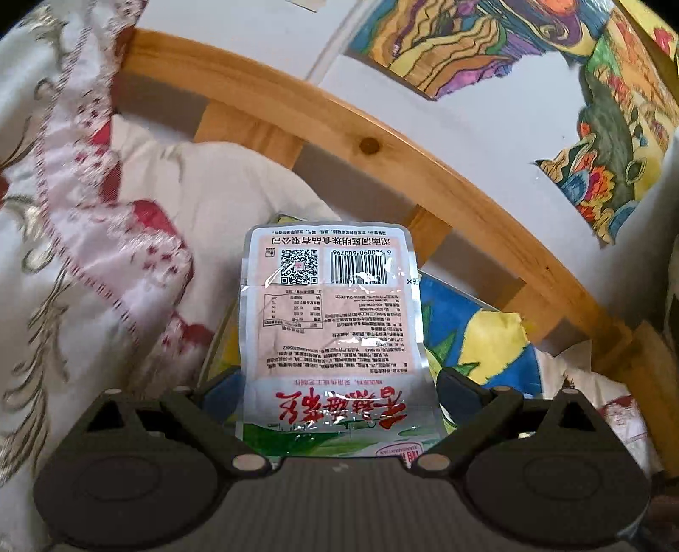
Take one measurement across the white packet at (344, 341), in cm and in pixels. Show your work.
Physical size ≈ 9.0 cm
Endpoints: (240, 340), (422, 342)
Size in the image = √((422 - 240)² + (342 - 340)²) = 182 px
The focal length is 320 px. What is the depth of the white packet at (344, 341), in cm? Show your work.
Distance = focal length × physical size / size in the image = 320 × 9.0 / 182 = 15.8 cm
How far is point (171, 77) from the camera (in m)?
0.25
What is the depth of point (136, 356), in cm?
16.6
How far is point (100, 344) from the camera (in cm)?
13.4
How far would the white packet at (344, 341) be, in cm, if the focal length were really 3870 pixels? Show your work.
Distance = focal length × physical size / size in the image = 3870 × 9.0 / 182 = 191.4 cm
